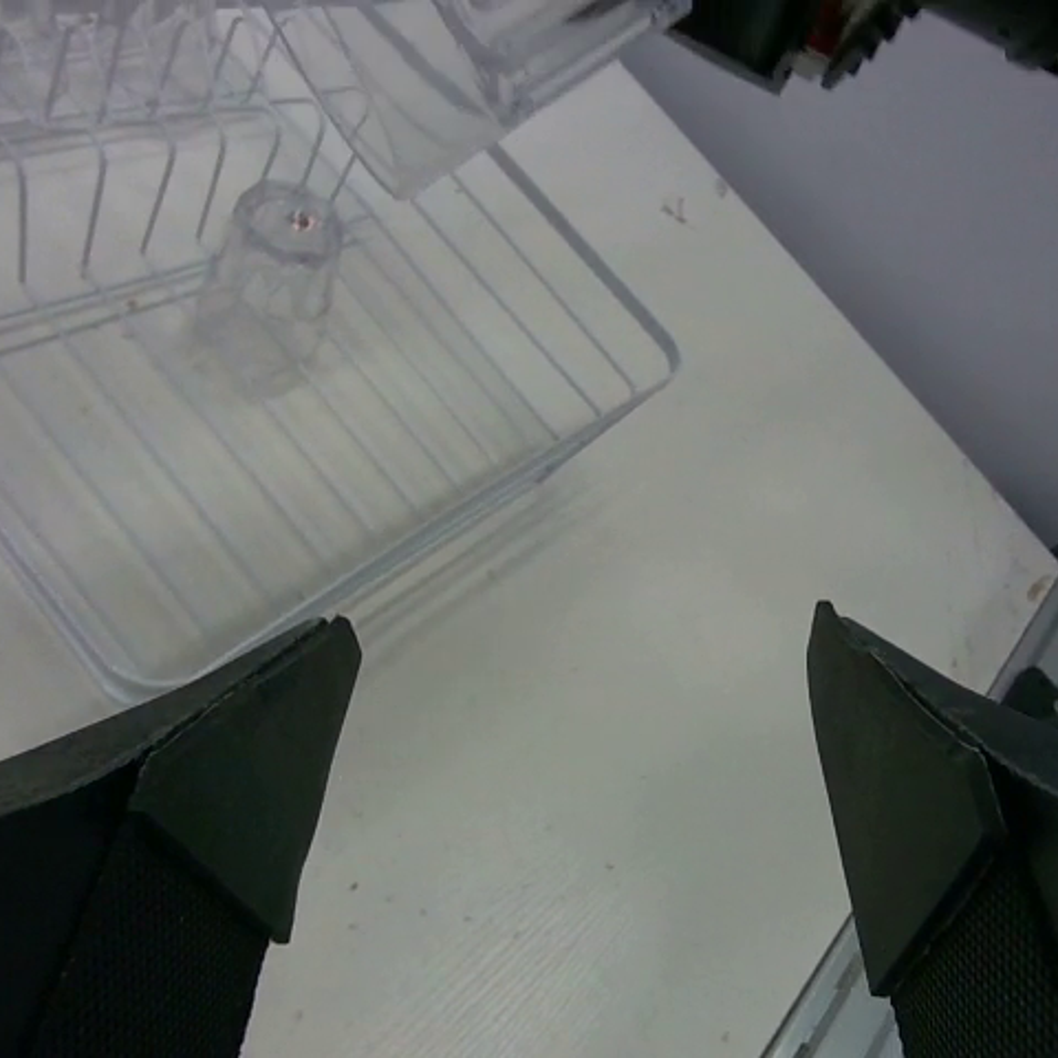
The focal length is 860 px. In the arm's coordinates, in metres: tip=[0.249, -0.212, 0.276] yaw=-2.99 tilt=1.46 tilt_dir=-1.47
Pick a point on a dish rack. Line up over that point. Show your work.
Dish rack: at (186, 505)
Spot straight below the gripper: (301, 933)
Error right in the image ≈ -0.090 m
Error up in the image ≈ 0.179 m
Image right, in the arm's axes = (cos(yaw), sin(yaw)) = (cos(-2.99), sin(-2.99)) = (-0.989, -0.151)
Image up, in the arm's axes = (-sin(yaw), cos(yaw)) = (0.151, -0.989)
Move = error right · image right + error up · image up = -0.090 · (-0.989, -0.151) + 0.179 · (0.151, -0.989) = (0.116, -0.163) m
Goal = tip + move = (0.249, -0.212) + (0.116, -0.163) = (0.365, -0.375) m
Distance to move = √(0.116² + (-0.163)²) = 0.200 m
Lined up before the move (within 0.02 m)? 0.200 ≥ 0.02, so no
